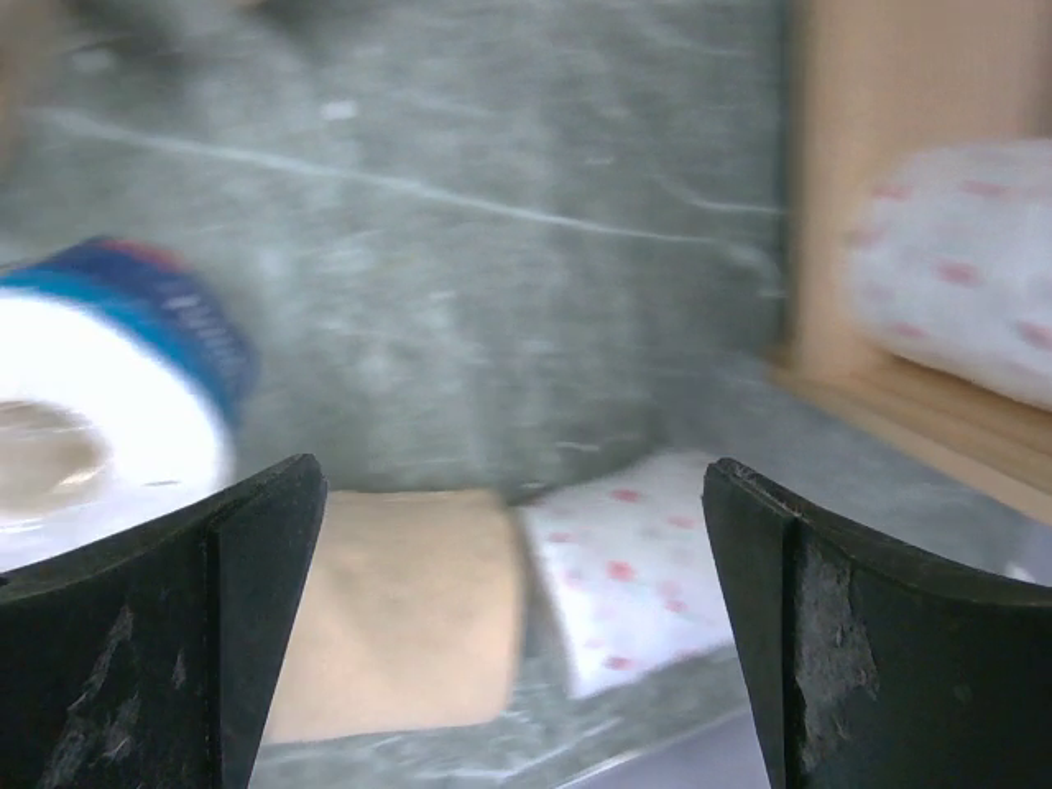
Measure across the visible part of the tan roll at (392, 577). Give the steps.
Actual span: about 10.6 cm
Edge pixels: (390, 495), (396, 730)
Apparent span = sqrt((396 - 390)^2 + (730 - 495)^2) = 235 px
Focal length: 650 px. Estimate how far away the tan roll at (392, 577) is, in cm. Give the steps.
Depth = focal length * actual span / apparent span = 650 * 10.6 / 235 = 29.3 cm
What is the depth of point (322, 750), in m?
0.41
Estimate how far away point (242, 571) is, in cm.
10.5
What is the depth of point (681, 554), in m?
0.32
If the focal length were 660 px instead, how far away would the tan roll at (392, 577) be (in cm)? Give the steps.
Depth = focal length * actual span / apparent span = 660 * 10.6 / 235 = 29.8 cm
